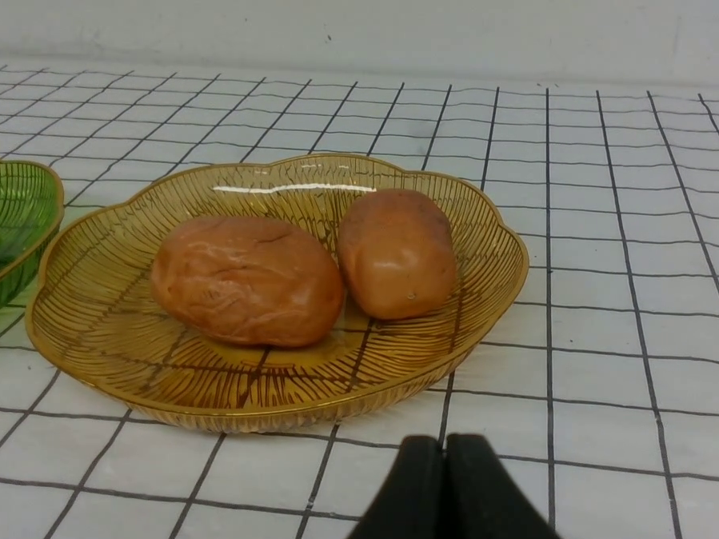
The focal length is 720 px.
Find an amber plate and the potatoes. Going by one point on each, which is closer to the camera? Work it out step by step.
Amber plate: at (101, 336), depth ≈ 37.4 cm
Potatoes: at (246, 281), depth ≈ 33.5 cm
Depths: 33.5 < 37.4
Closer to the camera: potatoes
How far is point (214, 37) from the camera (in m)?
0.75
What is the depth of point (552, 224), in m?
0.49
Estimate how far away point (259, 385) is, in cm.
35.2
